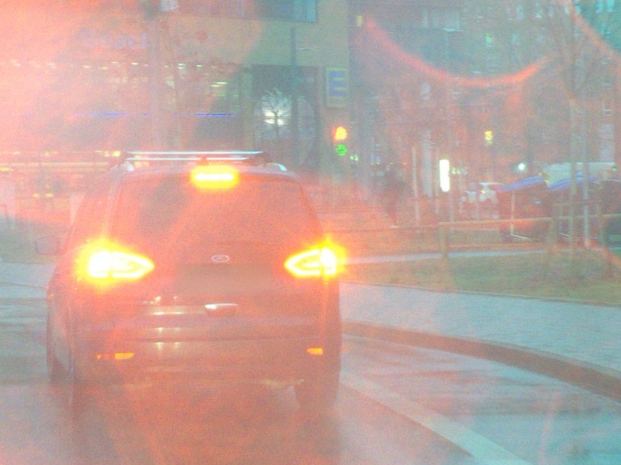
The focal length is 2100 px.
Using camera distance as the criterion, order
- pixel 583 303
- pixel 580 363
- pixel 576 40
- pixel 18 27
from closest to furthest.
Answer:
pixel 580 363 < pixel 583 303 < pixel 576 40 < pixel 18 27

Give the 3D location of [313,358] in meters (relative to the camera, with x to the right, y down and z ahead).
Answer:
(0.02, 0.80, 13.40)

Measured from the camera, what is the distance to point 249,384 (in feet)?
43.8

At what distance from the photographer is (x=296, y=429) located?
13.4 meters

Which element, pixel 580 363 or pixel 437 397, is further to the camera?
pixel 580 363

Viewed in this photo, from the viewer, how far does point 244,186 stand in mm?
13570

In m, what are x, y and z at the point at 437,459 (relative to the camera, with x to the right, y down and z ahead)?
(0.80, 1.42, 13.15)

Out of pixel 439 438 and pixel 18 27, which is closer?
pixel 439 438

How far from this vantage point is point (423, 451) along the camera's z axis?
1321cm

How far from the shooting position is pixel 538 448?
12.8 meters

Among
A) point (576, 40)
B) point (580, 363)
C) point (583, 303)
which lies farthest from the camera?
point (576, 40)

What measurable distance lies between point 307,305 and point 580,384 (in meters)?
3.85

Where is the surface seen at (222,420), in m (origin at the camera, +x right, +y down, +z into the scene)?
(-0.56, 1.19, 13.32)

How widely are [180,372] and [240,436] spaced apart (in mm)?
582

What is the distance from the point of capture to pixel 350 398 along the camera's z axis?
1351 cm

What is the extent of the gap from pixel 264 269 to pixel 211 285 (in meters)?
0.35

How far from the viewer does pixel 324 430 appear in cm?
1343

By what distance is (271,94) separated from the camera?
13399mm

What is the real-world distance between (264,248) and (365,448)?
55.8 inches

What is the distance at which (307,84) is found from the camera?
13368 millimetres

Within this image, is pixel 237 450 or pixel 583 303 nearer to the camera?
pixel 237 450

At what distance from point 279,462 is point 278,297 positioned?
1.06 metres

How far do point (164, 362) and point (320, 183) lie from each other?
150 cm
